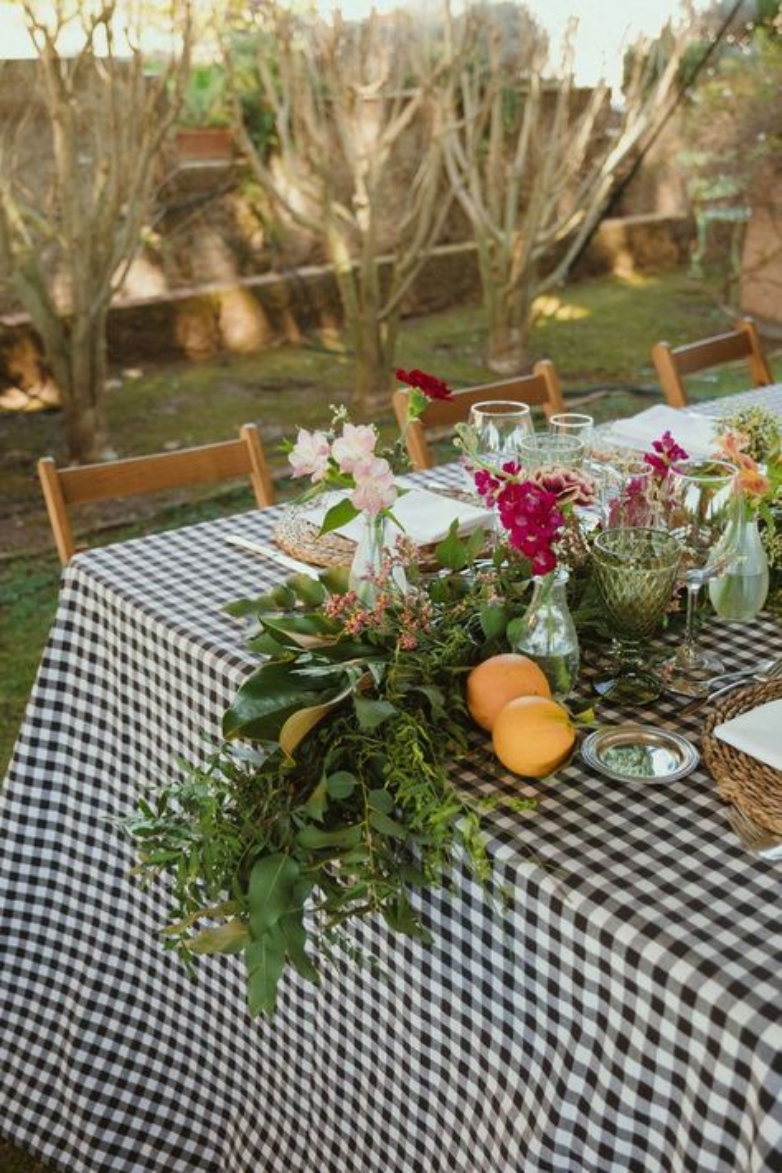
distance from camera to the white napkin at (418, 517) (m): 2.37
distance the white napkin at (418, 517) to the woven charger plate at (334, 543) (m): 0.12
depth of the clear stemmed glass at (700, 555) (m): 2.00
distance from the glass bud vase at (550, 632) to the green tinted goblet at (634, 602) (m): 0.10
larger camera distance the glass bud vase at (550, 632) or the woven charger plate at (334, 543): woven charger plate
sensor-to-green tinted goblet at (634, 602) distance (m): 1.93
